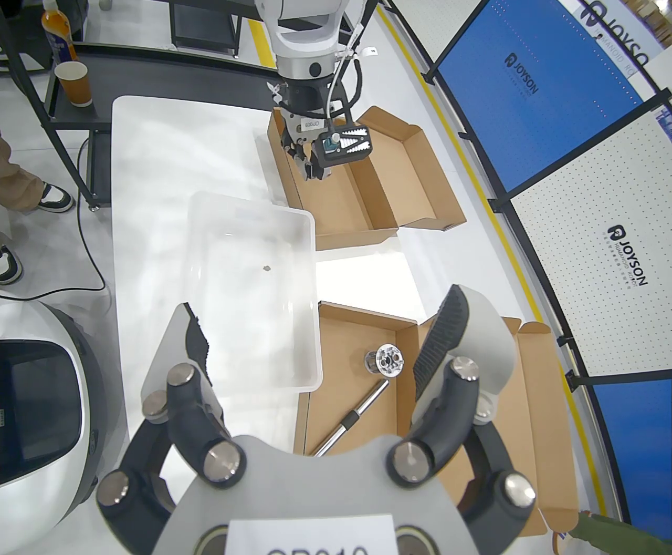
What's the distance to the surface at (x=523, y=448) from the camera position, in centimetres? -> about 41.5 centimeters
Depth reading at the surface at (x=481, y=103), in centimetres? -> about 192.7 centimeters
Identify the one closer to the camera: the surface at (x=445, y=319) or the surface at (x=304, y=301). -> the surface at (x=445, y=319)
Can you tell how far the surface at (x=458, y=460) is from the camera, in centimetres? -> about 40.6 centimeters
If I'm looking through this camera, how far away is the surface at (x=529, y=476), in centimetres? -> about 39.5 centimeters
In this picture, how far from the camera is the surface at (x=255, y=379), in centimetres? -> about 41.1 centimeters
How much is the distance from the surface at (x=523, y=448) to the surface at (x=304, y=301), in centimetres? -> about 45.6 centimeters
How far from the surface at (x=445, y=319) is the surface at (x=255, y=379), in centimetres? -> about 38.4 centimeters
